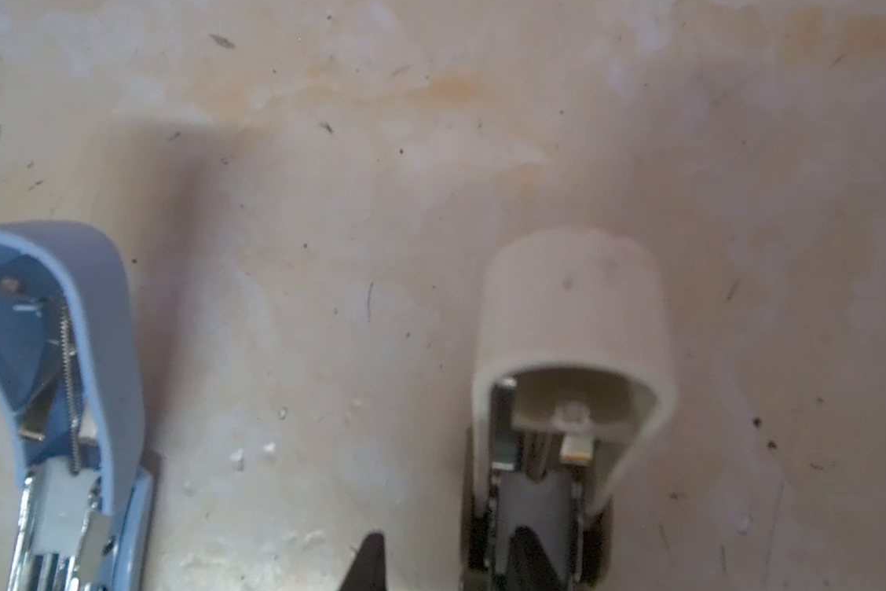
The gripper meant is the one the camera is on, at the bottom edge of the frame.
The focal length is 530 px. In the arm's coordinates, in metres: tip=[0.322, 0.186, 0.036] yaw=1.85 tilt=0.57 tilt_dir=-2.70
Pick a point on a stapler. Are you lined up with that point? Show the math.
Stapler: pixel (37, 289)
Spot straight below the gripper: (448, 515)
Error right in the image: about -0.078 m
Error up in the image: about 0.047 m
Image right, in the arm's axes = (cos(yaw), sin(yaw)) = (cos(1.85), sin(1.85)) = (-0.276, 0.961)
Image up, in the arm's axes = (-sin(yaw), cos(yaw)) = (-0.961, -0.276)
Move = error right * image right + error up * image up = -0.078 * (-0.276, 0.961) + 0.047 * (-0.961, -0.276) = (-0.024, -0.088) m
Target = tip + move = (0.322, 0.186) + (-0.024, -0.088) = (0.298, 0.098) m
Length of the move = sqrt((-0.024)^2 + (-0.088)^2) = 0.091 m
Lined up (within 0.02 m)? 0.091 >= 0.02, so no
